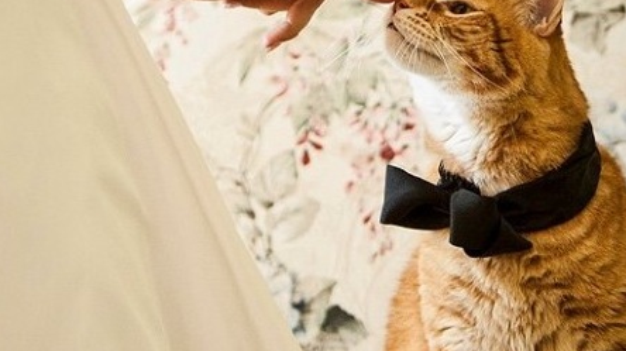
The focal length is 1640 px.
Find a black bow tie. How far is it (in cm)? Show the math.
Pixel: (496, 210)
Edge pixels: (381, 219), (595, 188)
Size in the image = √((595 − 381)² + (219 − 188)²) = 216 px
Physical size ≈ 13.8 cm
Depth = focal length × physical size / size in the image = 1640 × 13.8 / 216 = 104.8 cm
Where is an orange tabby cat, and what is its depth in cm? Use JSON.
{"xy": [523, 316], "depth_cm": 104.0}
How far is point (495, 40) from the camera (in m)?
1.079
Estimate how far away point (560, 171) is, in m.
1.043
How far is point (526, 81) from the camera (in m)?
1.070
